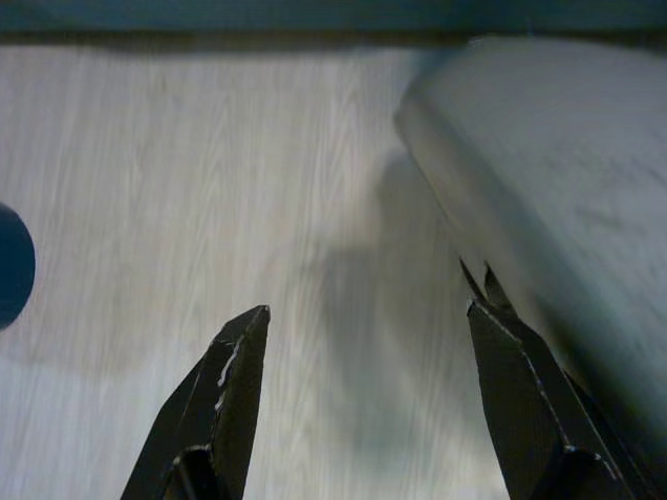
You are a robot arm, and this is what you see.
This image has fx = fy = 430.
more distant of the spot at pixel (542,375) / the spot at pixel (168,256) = the spot at pixel (168,256)
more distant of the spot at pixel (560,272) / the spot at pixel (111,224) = the spot at pixel (111,224)
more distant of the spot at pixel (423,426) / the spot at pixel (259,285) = the spot at pixel (259,285)
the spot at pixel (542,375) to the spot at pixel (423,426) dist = 0.377 meters
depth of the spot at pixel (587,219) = 0.098 meters
